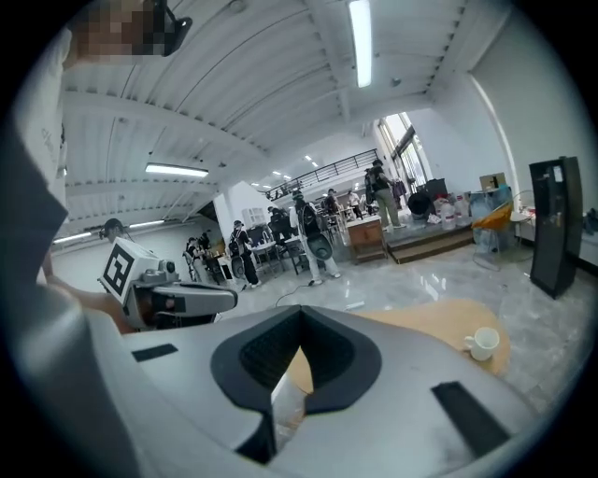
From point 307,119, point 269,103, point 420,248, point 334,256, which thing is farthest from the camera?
point 334,256

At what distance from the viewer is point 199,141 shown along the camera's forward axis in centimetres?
181.5

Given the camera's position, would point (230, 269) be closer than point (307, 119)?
No

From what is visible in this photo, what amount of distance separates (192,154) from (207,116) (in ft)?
3.11

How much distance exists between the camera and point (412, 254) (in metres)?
1.88

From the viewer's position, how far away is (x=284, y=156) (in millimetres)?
2901

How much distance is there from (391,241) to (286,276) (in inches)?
92.34

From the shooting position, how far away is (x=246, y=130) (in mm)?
2049

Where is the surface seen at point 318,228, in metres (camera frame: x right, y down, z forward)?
(0.306, -0.054, 2.245)

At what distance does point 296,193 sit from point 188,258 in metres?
3.69

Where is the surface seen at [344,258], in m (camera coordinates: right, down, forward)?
(0.987, 0.582, 2.952)

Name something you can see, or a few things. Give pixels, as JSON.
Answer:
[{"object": "tabletop", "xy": [449, 321]}]

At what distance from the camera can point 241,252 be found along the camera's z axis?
279.4 cm

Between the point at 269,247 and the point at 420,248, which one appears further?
the point at 269,247

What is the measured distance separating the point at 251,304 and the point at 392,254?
2.58 meters

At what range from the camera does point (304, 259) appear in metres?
3.22

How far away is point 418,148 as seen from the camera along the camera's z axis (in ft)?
10.96

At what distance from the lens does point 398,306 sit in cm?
115.1
